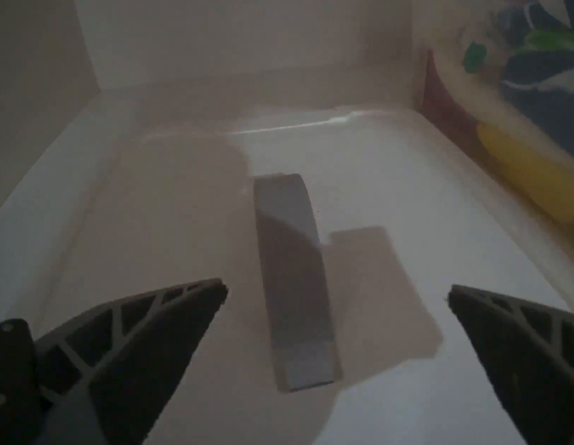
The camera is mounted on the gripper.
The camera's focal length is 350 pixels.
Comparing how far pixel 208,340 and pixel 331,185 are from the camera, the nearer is pixel 208,340.
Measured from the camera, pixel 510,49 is 8 in away.
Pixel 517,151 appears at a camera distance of 8 in.
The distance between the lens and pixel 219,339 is 6 in.
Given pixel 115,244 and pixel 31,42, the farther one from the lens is pixel 31,42.
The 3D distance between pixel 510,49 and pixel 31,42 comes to 17 in.
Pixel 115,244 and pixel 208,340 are 4 in apart.
